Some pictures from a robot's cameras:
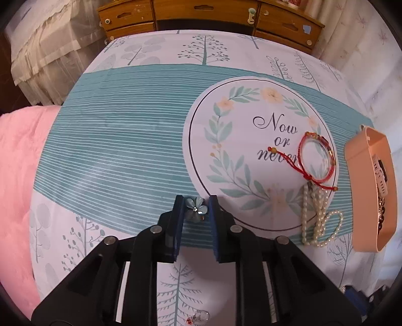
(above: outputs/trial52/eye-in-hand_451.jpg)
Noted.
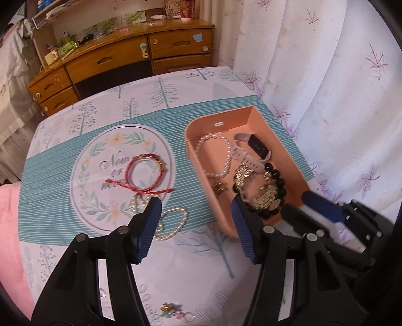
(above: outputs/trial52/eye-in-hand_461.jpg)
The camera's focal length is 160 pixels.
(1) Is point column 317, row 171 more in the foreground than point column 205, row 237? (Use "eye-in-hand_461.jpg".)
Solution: no
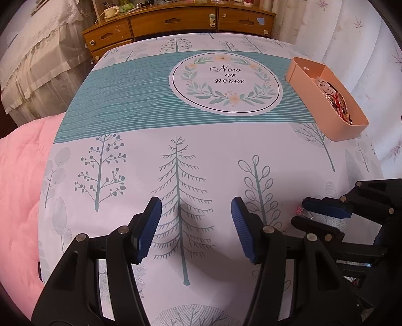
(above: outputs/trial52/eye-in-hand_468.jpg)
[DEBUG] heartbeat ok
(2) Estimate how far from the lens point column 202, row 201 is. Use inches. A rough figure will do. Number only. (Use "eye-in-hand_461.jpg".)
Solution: 8
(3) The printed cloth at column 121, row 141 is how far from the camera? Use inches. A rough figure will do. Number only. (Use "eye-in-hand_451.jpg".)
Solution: 6
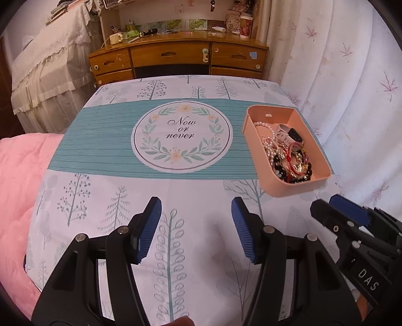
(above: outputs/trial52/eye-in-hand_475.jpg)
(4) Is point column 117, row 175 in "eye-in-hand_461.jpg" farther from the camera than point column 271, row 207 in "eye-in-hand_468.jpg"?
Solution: yes
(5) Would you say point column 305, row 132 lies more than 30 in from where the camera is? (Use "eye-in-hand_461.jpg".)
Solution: no
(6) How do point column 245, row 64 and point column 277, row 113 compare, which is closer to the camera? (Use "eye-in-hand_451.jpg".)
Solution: point column 277, row 113
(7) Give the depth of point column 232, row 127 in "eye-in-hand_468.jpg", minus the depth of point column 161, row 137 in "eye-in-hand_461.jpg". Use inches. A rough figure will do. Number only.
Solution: -3
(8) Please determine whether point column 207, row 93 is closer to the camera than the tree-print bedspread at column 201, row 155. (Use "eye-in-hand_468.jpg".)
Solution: no
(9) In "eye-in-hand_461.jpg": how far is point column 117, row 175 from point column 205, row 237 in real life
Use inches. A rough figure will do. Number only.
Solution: 7
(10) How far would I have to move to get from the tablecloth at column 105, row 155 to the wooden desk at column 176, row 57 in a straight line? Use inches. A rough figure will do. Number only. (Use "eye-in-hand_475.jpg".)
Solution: 31
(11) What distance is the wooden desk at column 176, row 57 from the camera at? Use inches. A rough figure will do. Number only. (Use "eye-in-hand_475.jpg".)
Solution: 31
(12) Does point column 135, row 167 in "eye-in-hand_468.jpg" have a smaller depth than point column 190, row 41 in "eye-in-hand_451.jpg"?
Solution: yes
